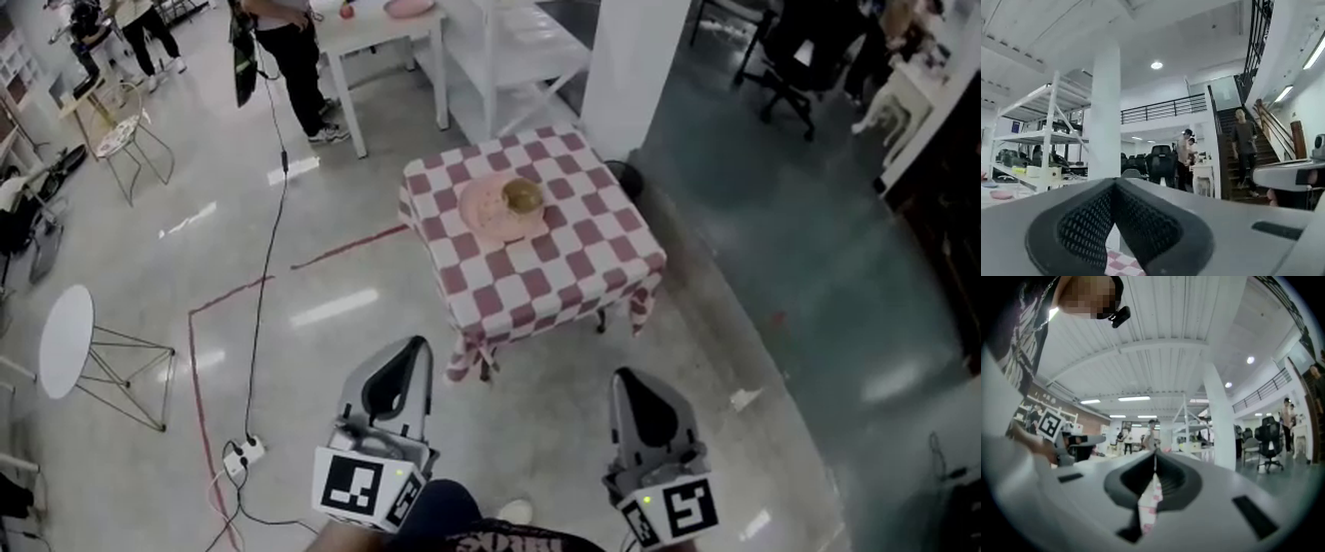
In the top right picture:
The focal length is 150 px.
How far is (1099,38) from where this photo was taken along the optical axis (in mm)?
1660

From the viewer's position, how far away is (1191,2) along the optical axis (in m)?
1.250

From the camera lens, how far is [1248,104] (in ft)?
17.067

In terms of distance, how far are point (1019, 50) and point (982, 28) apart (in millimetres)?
716

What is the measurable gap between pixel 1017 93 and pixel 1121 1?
12.524 ft

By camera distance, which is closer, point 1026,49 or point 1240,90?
point 1026,49

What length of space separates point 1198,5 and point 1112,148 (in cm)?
168.1

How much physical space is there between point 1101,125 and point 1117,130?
18.3 cm

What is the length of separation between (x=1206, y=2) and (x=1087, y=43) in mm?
1586

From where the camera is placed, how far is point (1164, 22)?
1.394 m

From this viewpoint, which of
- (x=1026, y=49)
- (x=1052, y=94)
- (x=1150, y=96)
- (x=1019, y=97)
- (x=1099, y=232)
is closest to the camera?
(x=1099, y=232)

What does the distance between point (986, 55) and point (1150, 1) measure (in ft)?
9.835

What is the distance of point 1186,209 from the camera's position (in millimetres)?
78

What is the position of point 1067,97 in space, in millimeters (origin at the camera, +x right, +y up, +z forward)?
(-865, 399, 1386)

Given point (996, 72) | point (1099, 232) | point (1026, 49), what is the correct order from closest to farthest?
point (1099, 232), point (1026, 49), point (996, 72)

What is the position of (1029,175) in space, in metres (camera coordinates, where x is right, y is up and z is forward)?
(-1.059, -0.392, 1.121)

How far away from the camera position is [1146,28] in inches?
57.80

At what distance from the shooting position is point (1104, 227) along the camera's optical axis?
0.096m

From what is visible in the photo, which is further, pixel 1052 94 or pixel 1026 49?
pixel 1026 49

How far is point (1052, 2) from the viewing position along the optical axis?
105.8cm

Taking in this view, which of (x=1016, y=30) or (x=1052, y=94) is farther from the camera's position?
(x=1016, y=30)

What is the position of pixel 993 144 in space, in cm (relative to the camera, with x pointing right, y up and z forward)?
(-264.8, -27.1, 181.6)

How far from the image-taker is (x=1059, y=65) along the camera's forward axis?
201.2 centimetres
